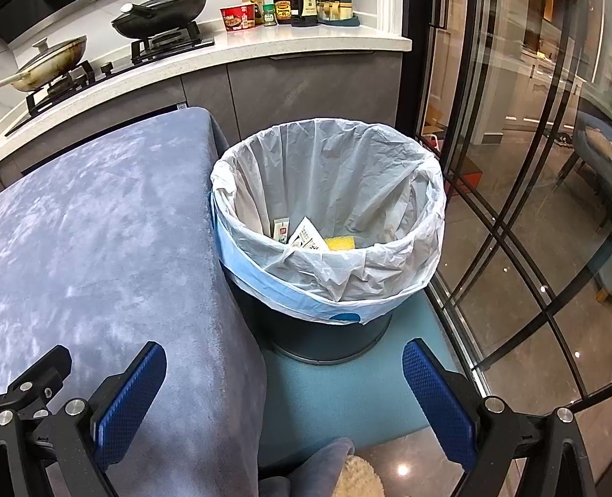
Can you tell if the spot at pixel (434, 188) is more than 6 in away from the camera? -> Yes.
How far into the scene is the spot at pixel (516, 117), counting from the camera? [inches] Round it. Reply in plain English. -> The spot at pixel (516, 117) lies at roughly 19 in from the camera.
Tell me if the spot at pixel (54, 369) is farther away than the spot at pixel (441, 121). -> No.
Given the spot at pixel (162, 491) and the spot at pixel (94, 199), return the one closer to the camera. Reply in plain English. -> Of the spot at pixel (162, 491) and the spot at pixel (94, 199), the one in front from the camera's view is the spot at pixel (162, 491).
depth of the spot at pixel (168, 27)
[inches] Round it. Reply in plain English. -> The spot at pixel (168, 27) lies at roughly 25 in from the camera.
